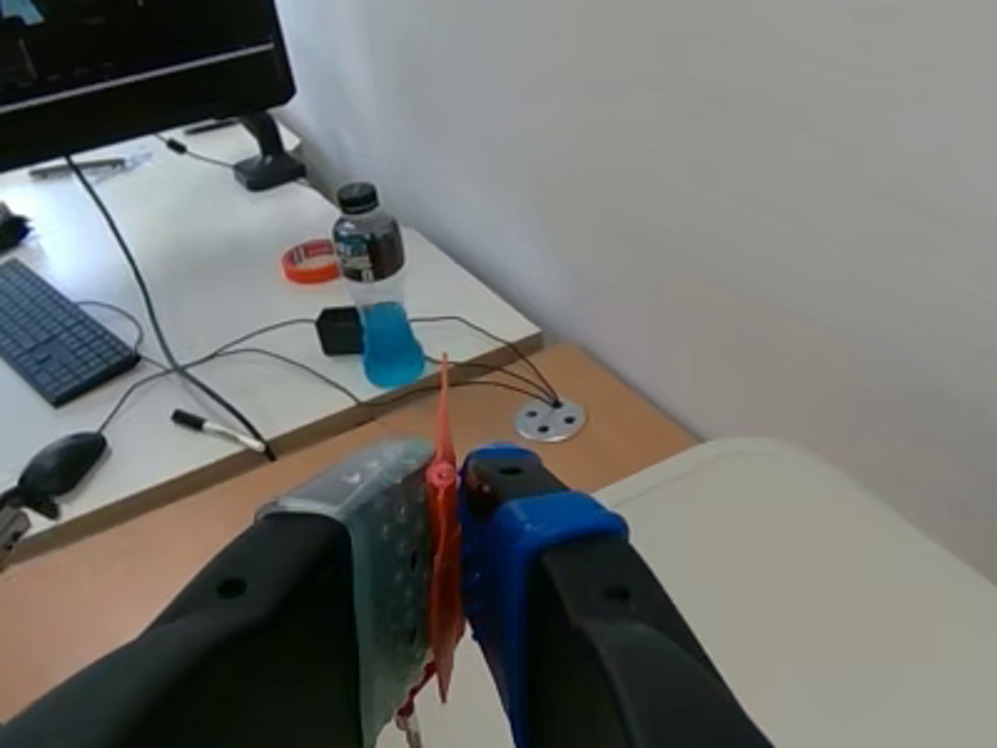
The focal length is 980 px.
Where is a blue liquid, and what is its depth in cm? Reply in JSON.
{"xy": [392, 357], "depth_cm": 108.7}
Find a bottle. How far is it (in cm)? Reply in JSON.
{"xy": [370, 245], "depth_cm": 98.3}
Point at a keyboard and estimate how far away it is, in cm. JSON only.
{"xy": [48, 340], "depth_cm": 121.5}
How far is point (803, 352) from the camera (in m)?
0.797
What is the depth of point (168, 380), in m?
1.138
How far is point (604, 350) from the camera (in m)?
1.088
